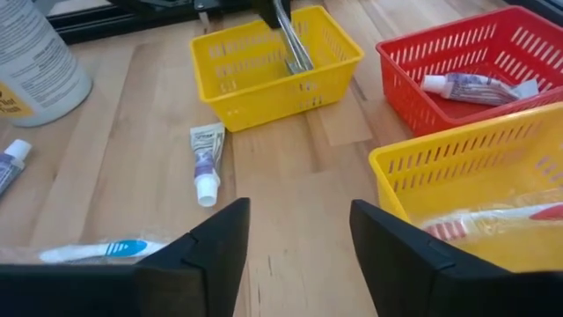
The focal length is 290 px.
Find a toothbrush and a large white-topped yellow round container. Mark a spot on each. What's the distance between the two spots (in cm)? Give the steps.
Toothbrush: pixel (493, 218), depth ≈ 18.4 cm
Large white-topped yellow round container: pixel (35, 53), depth ≈ 29.9 cm
Gap in the image plane ≈ 42.3 cm
Depth gap = 29.9 − 18.4 = 11.5 cm
Straight-line distance = √(gap in the image plane² + depth gap²) = √(42.3² + 11.5²) = 43.8 cm
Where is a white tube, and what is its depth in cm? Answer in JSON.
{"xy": [207, 154], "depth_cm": 25.6}
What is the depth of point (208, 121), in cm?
31.2
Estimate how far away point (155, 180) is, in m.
0.271
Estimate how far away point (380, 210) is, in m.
0.092
